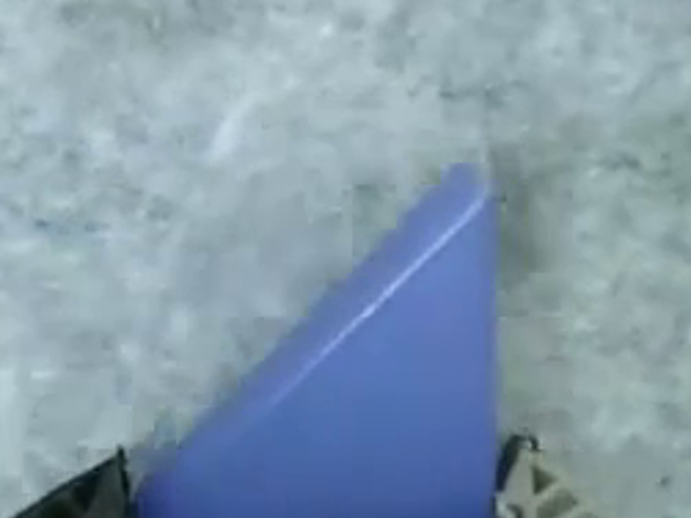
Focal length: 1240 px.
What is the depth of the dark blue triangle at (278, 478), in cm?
11.7
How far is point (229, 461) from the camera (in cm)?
11.7
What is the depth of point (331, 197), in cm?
11.0
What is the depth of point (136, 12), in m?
0.10
